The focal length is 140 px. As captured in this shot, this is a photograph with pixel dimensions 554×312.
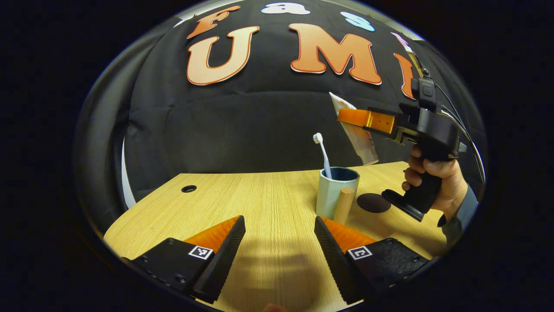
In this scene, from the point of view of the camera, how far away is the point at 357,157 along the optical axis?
1.684 feet

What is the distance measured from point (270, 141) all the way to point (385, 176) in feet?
1.567

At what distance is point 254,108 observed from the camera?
445mm

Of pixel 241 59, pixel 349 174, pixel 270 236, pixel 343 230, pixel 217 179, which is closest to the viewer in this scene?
pixel 343 230

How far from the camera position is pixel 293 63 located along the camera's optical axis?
36.6cm

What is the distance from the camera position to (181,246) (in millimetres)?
60

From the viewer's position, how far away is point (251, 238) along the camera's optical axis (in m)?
0.220

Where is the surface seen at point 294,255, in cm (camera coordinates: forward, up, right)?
(17.5, -18.2, 3.0)

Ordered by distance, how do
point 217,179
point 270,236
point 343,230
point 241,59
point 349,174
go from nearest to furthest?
point 343,230 < point 270,236 < point 349,174 < point 241,59 < point 217,179

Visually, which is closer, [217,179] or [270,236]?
[270,236]

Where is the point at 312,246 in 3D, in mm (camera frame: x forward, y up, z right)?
(190, -175, 62)

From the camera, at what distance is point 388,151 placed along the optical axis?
504 mm

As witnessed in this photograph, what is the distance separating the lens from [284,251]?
0.612 ft

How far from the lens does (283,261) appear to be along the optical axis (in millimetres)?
163

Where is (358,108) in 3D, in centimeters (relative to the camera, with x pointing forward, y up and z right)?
(42.6, 21.4, 30.8)

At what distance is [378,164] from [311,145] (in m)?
0.371

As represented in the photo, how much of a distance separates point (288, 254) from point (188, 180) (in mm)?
494

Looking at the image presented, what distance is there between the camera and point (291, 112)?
0.447 metres

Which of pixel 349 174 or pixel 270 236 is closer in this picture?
pixel 270 236

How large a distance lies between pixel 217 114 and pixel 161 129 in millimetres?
322

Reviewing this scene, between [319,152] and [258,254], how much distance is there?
1.413ft

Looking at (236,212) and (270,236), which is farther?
(236,212)

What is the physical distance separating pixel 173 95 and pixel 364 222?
0.819 m
